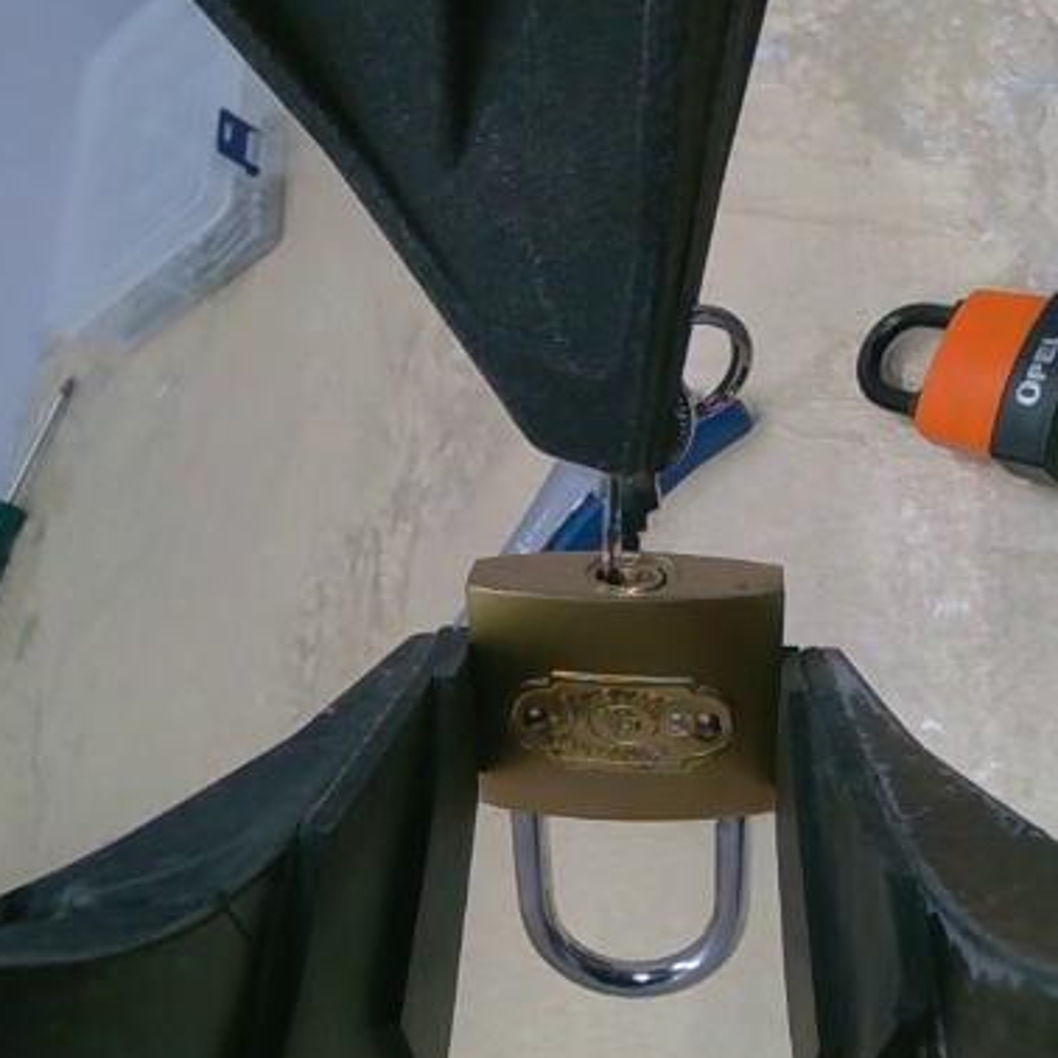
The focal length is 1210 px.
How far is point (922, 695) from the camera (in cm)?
30.2
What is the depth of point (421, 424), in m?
0.459
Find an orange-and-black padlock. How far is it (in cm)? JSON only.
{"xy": [1011, 401], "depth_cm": 28.9}
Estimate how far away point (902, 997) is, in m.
0.060
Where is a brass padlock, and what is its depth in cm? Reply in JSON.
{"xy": [622, 667], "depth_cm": 13.5}
